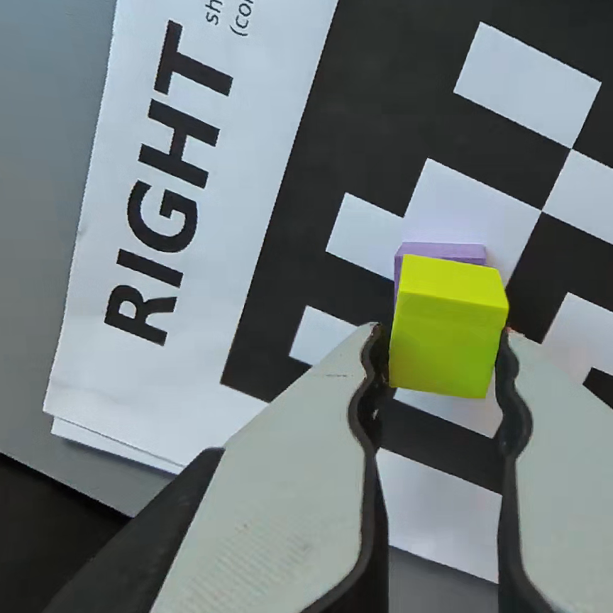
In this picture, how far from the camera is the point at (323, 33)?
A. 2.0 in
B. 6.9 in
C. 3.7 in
B.
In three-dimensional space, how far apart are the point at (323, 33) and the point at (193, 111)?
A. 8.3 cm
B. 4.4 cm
B.
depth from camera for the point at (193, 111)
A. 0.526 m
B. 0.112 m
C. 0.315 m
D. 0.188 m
D.
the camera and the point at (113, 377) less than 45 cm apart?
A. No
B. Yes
B.
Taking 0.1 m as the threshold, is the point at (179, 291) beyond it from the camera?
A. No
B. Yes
B.
